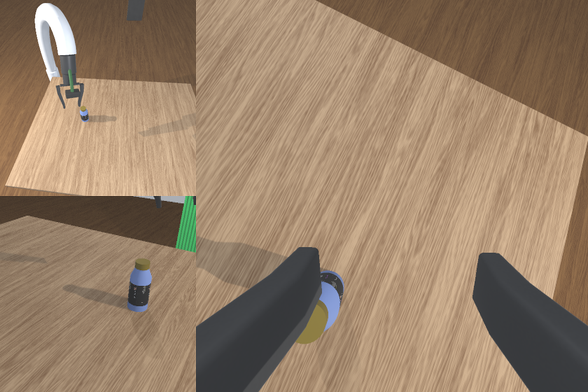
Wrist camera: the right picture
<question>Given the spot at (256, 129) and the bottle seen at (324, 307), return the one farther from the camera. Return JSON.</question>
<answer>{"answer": "spot at (256, 129)"}</answer>
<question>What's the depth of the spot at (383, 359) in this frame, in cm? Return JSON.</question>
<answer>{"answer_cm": 27.4}</answer>
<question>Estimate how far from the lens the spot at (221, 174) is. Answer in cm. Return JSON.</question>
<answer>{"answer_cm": 28.1}</answer>
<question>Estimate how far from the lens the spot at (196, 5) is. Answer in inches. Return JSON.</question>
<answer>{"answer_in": 12.4}</answer>
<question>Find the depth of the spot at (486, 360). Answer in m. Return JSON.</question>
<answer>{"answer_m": 0.292}</answer>
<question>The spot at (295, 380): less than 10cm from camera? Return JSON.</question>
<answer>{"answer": false}</answer>
